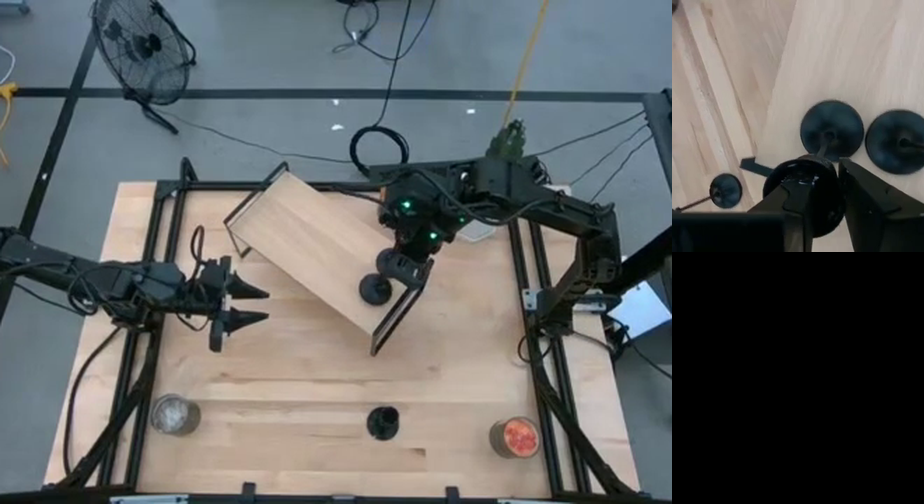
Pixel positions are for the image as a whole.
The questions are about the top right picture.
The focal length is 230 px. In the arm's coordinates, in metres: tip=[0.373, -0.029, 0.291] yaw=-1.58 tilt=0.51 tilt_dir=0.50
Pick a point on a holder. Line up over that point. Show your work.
Holder: pixel (831, 131)
Where the gripper would land: (826, 166)
Gap right in the picture ≈ -0.018 m (measured parallel to the ground, though from here the point appears right of the landing spot)
Gap up in the picture ≈ 0.026 m
Picture right, in the arm's axes = (cos(yaw), sin(yaw)) = (cos(-1.58), sin(-1.58)) = (-0.009, -1.000)
Picture up, in the arm's axes = (-sin(yaw), cos(yaw)) = (1.000, -0.009)
Move = gap right × picture right + gap up × picture up = -0.018 × (-0.009, -1.000) + 0.026 × (1.000, -0.009) = (0.026, 0.018) m
New position = tip + move = (0.373, -0.029) + (0.026, 0.018) = (0.399, -0.011) m
Distance to move = √(0.026² + 0.018²) = 0.032 m
Lined up before the move (within 0.02 m)? 0.032 ≥ 0.02, so no
